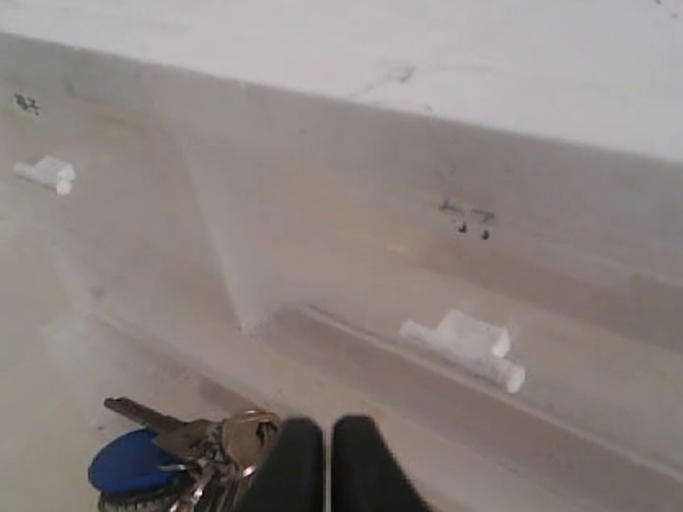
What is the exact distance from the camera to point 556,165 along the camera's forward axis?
0.132 m

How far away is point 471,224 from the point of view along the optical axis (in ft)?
0.529

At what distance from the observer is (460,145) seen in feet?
0.470

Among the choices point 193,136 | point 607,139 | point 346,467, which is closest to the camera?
point 346,467

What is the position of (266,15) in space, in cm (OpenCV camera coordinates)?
(-2.1, -6.8, 22.8)

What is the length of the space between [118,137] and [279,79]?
4.10 inches

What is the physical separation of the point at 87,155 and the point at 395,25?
0.432ft

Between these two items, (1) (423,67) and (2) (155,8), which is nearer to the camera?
(1) (423,67)

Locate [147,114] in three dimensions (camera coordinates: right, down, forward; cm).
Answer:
(-5.1, -3.7, 21.2)

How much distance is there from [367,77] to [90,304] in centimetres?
25.7

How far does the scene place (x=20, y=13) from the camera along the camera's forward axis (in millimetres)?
260

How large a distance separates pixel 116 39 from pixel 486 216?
0.391ft

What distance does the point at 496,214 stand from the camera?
0.149m

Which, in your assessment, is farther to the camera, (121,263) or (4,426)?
(4,426)

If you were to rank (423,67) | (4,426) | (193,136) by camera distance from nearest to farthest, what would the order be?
(423,67), (193,136), (4,426)

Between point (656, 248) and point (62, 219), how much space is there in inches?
10.12

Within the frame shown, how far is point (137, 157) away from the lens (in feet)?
0.856

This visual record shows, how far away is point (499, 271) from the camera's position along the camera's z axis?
17.4 cm

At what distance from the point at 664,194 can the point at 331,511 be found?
0.068 metres

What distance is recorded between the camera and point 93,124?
262 millimetres

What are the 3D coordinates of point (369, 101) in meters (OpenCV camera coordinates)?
(0.005, -0.030, 0.154)

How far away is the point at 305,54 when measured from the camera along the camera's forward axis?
0.180 meters

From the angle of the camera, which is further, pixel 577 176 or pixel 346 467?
pixel 577 176
